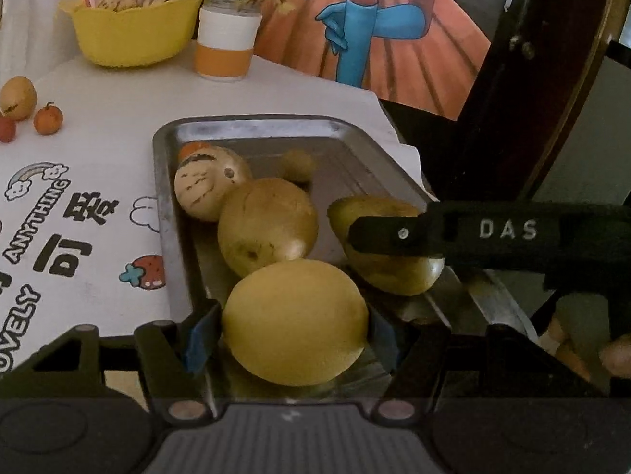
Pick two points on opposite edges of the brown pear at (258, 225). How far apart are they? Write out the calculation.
True span ≈ 5.5 cm
Opposite edges: (217, 239), (314, 207)
Apparent span = √((314 - 217)² + (239 - 207)²) = 102 px
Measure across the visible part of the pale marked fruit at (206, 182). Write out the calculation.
True span ≈ 4.9 cm
Opposite edges: (184, 210), (232, 150)
Apparent span = √((232 - 184)² + (210 - 150)²) = 77 px
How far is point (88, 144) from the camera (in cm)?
27.1
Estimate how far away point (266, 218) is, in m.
0.176
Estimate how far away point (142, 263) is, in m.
0.193
